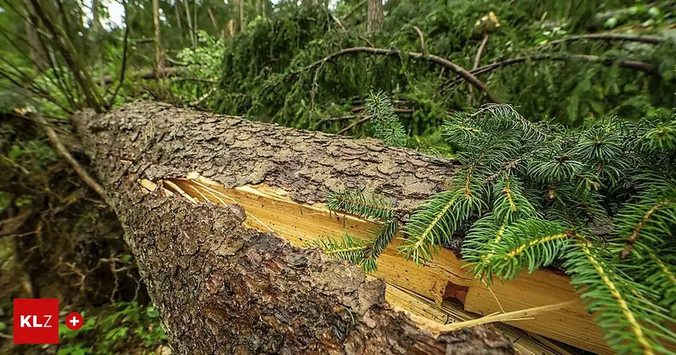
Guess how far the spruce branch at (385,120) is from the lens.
Roughly 924 millimeters.
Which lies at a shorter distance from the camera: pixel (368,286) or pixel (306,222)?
Pixel (368,286).
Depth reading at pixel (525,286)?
Roughly 578 millimeters.
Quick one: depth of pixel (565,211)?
Roughly 552 millimeters.
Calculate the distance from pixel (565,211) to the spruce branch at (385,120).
Roughly 470 millimeters.
